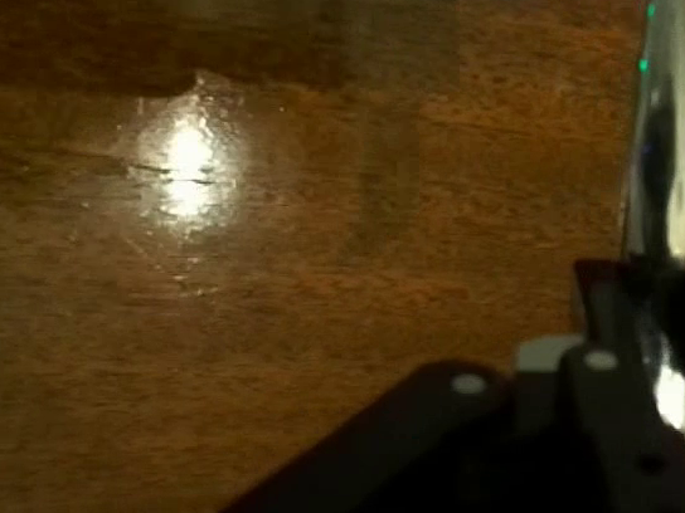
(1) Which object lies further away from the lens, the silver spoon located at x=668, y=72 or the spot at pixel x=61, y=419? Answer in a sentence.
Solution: Between the spot at pixel x=61, y=419 and the silver spoon located at x=668, y=72, the one that lies farther from the camera is the spot at pixel x=61, y=419.
